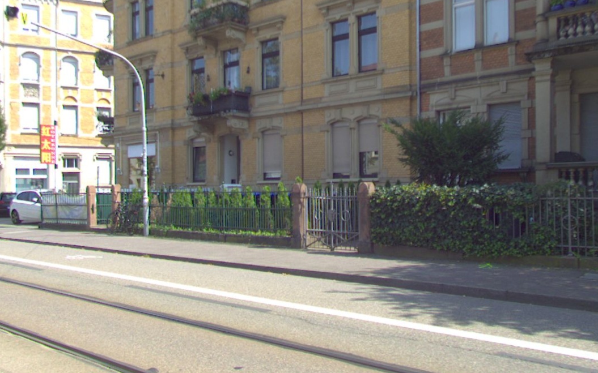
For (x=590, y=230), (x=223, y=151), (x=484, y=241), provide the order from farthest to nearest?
(x=223, y=151), (x=484, y=241), (x=590, y=230)

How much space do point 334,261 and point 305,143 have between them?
1027cm

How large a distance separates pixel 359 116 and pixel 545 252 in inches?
419

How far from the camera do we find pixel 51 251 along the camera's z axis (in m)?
14.8

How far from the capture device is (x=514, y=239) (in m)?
10.6

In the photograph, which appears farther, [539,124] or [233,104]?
[233,104]

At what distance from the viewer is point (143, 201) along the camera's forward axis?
17.9 metres

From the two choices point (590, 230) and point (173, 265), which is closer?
point (590, 230)

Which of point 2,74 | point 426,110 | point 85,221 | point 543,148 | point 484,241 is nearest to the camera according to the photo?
point 484,241

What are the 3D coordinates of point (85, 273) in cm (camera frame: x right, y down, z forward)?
(-392, 155, 1037)

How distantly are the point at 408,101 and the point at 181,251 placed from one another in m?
8.97

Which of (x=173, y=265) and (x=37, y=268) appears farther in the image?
(x=173, y=265)

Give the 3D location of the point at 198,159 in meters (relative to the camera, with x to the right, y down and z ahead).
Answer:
(-4.84, -1.23, 27.14)

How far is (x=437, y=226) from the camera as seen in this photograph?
11.4 m

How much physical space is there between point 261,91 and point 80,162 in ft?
90.3

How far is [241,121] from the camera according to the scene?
2335cm

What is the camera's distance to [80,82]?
45.7 meters

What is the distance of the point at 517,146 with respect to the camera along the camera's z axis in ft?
54.6

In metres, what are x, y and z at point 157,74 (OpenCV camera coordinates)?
(-6.91, -5.31, 27.68)

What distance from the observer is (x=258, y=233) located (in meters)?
15.0

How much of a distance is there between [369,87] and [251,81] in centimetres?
599

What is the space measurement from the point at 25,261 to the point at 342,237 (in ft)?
23.1

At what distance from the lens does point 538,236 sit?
33.7 ft
